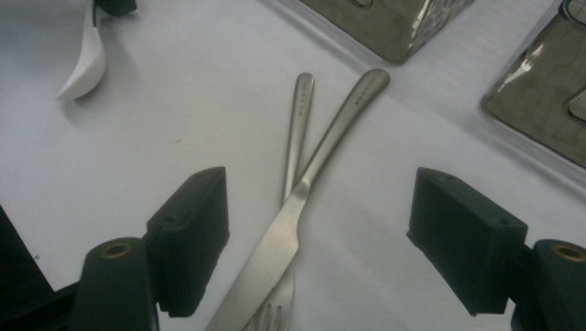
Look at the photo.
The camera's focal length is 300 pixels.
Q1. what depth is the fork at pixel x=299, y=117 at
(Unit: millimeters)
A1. Around 209 mm.

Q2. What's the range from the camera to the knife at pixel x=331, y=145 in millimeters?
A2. Somewhere near 196 mm.

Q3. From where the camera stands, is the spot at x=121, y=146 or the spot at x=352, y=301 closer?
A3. The spot at x=352, y=301 is closer.

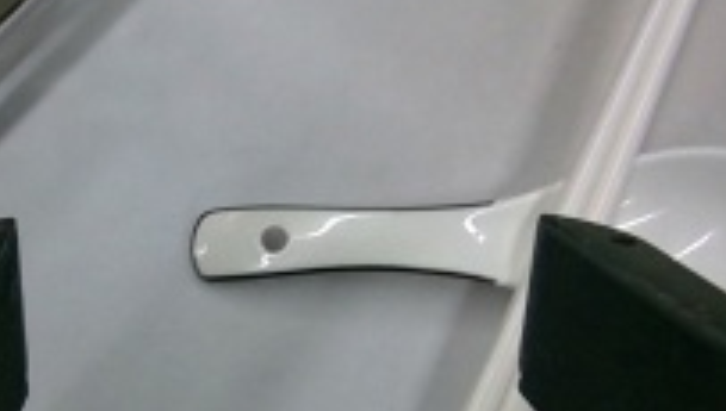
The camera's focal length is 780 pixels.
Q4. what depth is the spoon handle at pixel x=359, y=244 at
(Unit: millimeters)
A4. Around 177 mm.

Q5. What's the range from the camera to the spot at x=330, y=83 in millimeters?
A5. Somewhere near 203 mm.

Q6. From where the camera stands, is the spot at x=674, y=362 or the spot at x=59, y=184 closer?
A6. The spot at x=674, y=362 is closer.

